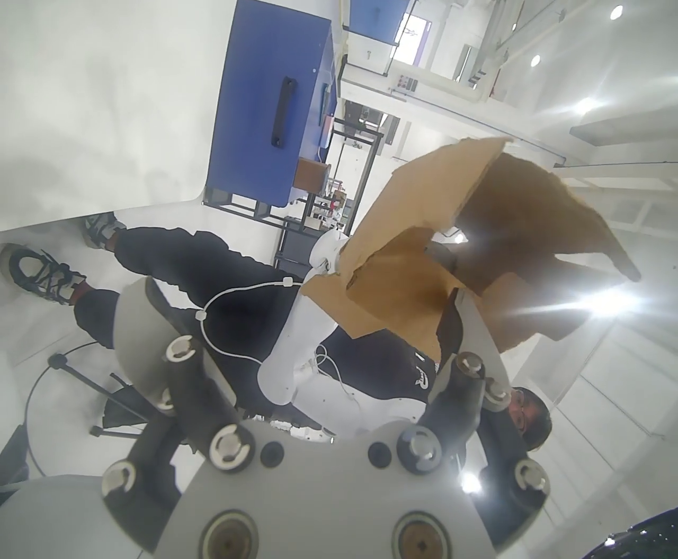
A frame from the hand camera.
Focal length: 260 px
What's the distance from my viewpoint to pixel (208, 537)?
around 0.045 m
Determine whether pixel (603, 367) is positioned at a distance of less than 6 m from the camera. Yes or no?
yes
